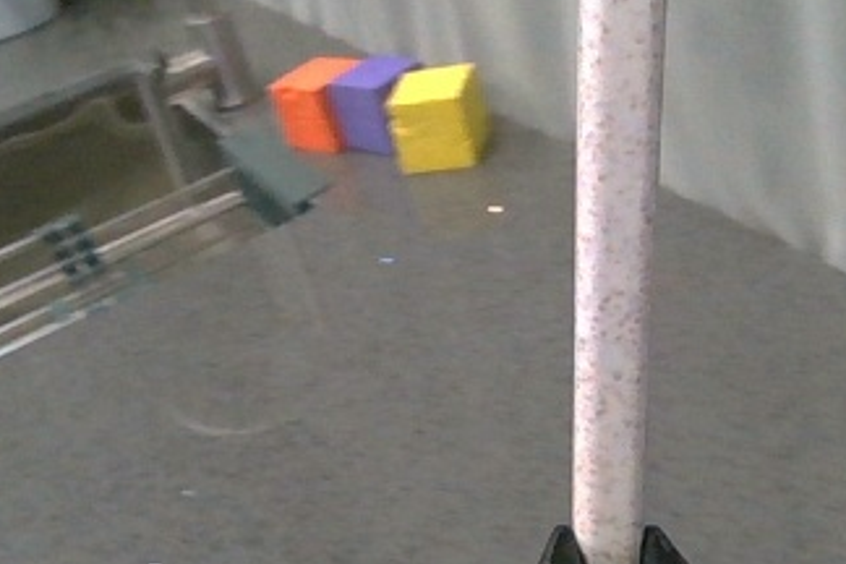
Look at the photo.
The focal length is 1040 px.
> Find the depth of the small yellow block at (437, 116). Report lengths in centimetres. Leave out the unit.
78
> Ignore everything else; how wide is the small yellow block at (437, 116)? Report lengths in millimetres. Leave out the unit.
69
